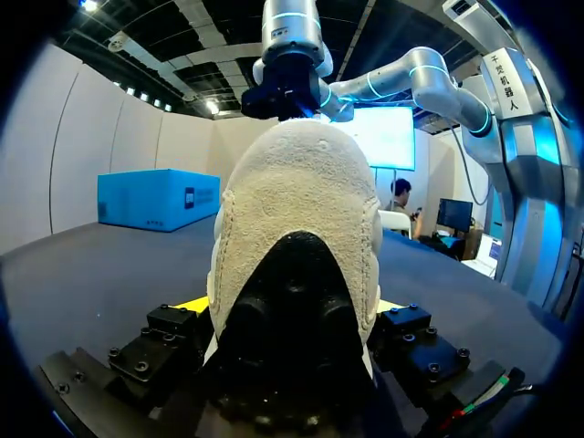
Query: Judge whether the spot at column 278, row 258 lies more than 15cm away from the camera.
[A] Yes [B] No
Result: B
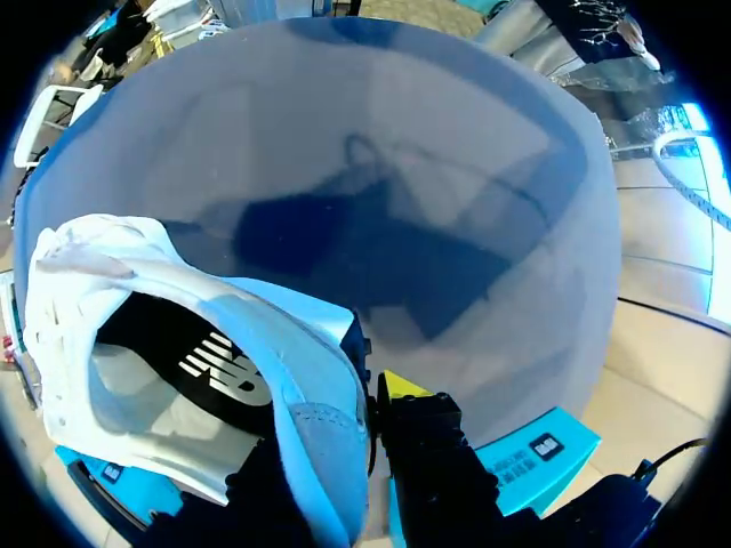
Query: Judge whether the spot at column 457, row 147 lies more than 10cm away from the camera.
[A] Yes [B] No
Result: A
